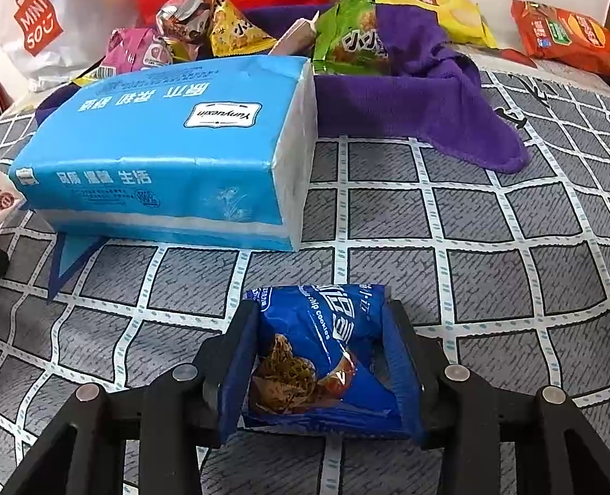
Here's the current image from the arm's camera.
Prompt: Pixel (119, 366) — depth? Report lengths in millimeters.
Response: 116

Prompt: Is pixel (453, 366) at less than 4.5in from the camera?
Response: yes

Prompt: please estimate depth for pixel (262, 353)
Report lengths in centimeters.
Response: 10.8

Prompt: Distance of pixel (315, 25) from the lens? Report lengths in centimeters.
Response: 20.7

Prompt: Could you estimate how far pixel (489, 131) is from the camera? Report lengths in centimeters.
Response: 16.0

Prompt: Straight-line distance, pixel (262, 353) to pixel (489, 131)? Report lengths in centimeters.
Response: 16.2

